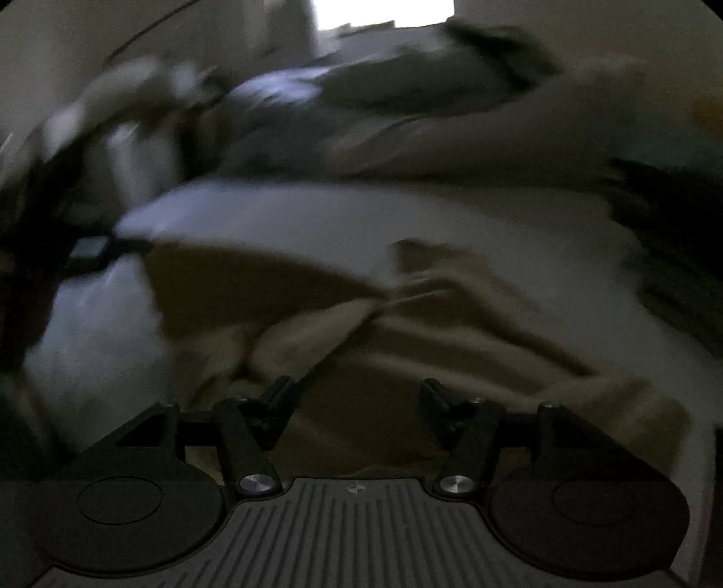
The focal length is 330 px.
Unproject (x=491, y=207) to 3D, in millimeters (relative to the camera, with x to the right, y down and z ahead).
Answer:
(260, -173, 585)

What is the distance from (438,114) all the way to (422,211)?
340mm

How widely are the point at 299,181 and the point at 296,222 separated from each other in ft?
0.96

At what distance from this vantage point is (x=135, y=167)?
1.09 meters

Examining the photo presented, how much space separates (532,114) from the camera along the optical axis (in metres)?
0.60

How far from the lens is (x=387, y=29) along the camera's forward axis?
44.07 inches

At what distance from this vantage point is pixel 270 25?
3.799 ft

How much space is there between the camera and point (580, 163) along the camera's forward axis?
0.63 meters

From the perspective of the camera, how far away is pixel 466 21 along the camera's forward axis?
57.8cm

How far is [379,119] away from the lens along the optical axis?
2.515 ft

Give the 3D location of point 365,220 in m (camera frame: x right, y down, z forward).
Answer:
(0.019, -0.136, 0.573)

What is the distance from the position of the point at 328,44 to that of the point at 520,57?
0.93 metres

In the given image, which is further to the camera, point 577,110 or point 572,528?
point 577,110

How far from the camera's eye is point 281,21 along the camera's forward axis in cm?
111.7

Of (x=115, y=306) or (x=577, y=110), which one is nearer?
(x=115, y=306)

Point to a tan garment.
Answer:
(407, 316)

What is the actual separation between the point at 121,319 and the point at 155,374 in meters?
0.17

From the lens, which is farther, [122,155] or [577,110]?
[122,155]
